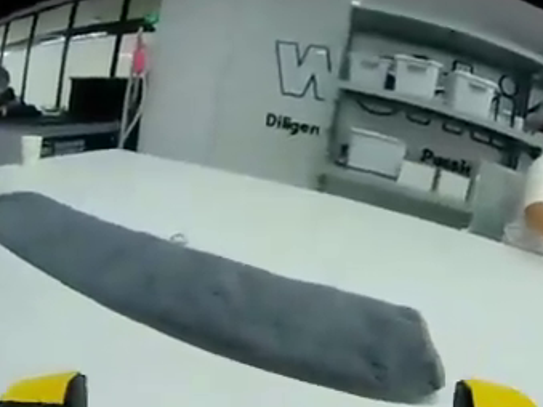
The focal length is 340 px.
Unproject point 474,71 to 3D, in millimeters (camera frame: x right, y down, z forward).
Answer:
(1636, -1089, 2227)

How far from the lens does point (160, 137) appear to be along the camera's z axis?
2933 millimetres

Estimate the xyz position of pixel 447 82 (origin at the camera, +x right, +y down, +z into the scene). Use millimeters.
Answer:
(1156, -810, 1916)

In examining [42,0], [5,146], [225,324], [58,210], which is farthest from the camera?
[42,0]

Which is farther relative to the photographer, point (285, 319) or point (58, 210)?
point (58, 210)

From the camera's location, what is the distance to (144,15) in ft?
11.070

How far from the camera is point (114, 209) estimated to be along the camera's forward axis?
587mm

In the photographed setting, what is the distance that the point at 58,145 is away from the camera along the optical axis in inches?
86.86

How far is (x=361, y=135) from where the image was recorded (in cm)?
220.5

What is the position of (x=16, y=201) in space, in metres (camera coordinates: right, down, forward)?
(-0.470, -0.014, 0.500)

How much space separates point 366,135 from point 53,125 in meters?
2.244

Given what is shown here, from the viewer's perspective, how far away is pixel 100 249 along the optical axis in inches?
16.10

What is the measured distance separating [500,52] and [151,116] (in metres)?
2.897

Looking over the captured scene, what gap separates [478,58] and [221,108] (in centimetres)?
218.8

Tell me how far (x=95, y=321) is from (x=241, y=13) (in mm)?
2922

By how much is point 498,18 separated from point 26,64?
6045 mm

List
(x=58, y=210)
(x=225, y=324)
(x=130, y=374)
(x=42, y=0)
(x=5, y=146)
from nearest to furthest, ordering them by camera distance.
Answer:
1. (x=130, y=374)
2. (x=225, y=324)
3. (x=58, y=210)
4. (x=5, y=146)
5. (x=42, y=0)

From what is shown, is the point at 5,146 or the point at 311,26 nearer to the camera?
the point at 5,146

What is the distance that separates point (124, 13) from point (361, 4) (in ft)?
9.981

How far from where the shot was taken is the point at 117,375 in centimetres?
22.3

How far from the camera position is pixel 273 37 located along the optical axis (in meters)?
2.611

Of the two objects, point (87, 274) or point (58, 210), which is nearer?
point (87, 274)

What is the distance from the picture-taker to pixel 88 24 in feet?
11.716
